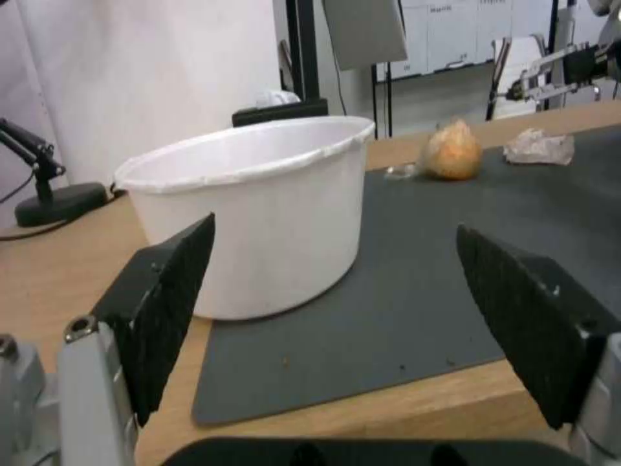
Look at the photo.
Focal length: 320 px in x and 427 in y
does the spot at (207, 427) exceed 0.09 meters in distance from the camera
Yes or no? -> Yes.
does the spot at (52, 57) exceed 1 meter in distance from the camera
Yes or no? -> No.
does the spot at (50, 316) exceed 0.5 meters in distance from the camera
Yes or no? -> No.
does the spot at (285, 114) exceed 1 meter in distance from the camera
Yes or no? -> No.
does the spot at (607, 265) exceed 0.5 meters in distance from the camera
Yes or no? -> No.
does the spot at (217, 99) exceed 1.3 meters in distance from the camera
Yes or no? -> No.
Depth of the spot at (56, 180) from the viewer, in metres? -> About 0.715 meters from the camera.
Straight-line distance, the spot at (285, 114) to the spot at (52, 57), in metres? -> Approximately 0.538 meters.
